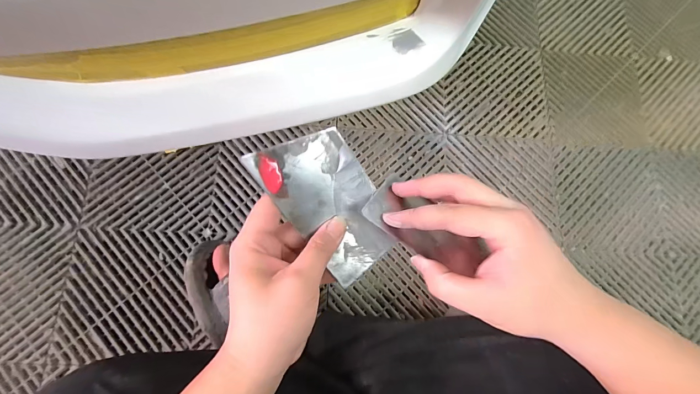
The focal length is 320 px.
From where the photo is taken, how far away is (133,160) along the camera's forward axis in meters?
0.54

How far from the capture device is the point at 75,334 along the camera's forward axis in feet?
1.57

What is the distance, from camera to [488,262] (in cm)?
23.4

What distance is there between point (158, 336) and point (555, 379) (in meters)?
0.52

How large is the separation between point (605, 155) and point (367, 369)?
1.933 feet

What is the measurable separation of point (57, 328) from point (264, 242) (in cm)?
46.0

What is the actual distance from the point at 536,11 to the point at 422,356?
0.71 metres

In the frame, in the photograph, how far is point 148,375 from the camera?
0.962 ft

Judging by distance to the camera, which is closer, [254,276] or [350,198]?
[254,276]

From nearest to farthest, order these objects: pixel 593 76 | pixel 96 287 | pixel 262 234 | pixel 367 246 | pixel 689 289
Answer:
1. pixel 262 234
2. pixel 367 246
3. pixel 96 287
4. pixel 689 289
5. pixel 593 76

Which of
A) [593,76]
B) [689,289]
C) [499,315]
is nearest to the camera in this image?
[499,315]

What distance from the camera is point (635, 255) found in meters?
0.57

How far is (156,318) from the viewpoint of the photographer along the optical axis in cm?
49.5

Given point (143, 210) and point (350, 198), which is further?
point (143, 210)

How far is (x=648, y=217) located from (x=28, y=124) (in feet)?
2.77

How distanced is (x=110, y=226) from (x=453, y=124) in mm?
611

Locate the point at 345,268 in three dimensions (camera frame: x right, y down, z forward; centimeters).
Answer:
(-0.3, 6.0, 27.2)

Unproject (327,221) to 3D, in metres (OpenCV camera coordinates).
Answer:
(-0.019, 0.020, 0.266)

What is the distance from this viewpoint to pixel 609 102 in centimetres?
63.6

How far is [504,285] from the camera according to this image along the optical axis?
8.53 inches

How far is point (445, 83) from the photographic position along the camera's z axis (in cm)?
62.2

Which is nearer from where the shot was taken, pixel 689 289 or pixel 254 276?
pixel 254 276

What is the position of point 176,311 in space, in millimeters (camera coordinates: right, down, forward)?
(-271, 179, 504)
